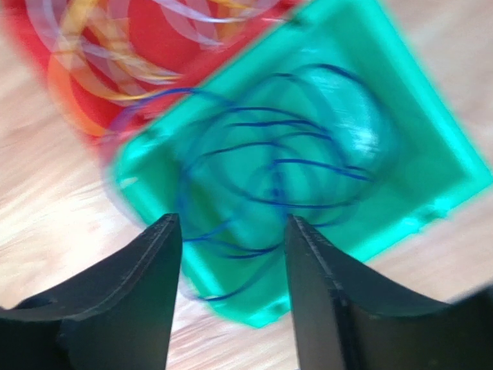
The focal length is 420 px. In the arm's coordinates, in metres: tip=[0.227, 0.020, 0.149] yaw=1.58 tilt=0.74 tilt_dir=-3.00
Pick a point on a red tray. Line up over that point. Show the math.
Red tray: pixel (171, 51)
Where the gripper would land: (258, 171)
Offset right in the picture ≈ -0.058 m
Offset up in the picture ≈ 0.081 m
Picture right, in the arm's axes = (cos(yaw), sin(yaw)) = (cos(1.58), sin(1.58)) = (-0.009, 1.000)
Picture up, in the arm's axes = (-sin(yaw), cos(yaw)) = (-1.000, -0.009)
Move = offset right * picture right + offset up * picture up = -0.058 * (-0.009, 1.000) + 0.081 * (-1.000, -0.009) = (-0.080, -0.059) m
Target = tip + move = (0.227, 0.020) + (-0.080, -0.059) = (0.147, -0.039) m
Length of the move = sqrt((-0.080)^2 + (-0.059)^2) = 0.099 m
Already lined up (within 0.02 m)? 0.099 >= 0.02, so no
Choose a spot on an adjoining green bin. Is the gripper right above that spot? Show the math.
Adjoining green bin: pixel (403, 205)
Where the gripper would land: (258, 171)
Offset right in the picture ≈ 0.080 m
Offset up in the picture ≈ -0.009 m
Picture right, in the arm's axes = (cos(yaw), sin(yaw)) = (cos(1.58), sin(1.58)) = (-0.009, 1.000)
Picture up, in the arm's axes = (-sin(yaw), cos(yaw)) = (-1.000, -0.009)
Move = offset right * picture right + offset up * picture up = 0.080 * (-0.009, 1.000) + (-0.009) * (-1.000, -0.009) = (0.008, 0.080) m
Target = tip + move = (0.227, 0.020) + (0.008, 0.080) = (0.235, 0.100) m
Length of the move = sqrt(0.008^2 + 0.080^2) = 0.080 m
Lined up (within 0.02 m)? 0.080 >= 0.02, so no
